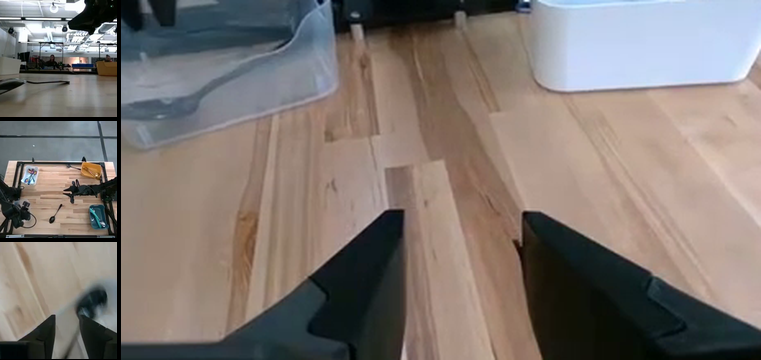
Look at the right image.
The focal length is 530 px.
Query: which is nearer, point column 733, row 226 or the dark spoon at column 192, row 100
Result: point column 733, row 226
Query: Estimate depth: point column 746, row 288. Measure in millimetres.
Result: roughly 302 millimetres
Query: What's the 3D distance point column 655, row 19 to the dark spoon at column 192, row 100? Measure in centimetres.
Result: roughly 36.1 centimetres
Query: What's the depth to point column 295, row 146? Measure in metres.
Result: roughly 0.410 metres
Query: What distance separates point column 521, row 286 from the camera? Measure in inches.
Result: roughly 12.2 inches
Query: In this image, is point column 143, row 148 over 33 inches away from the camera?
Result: no
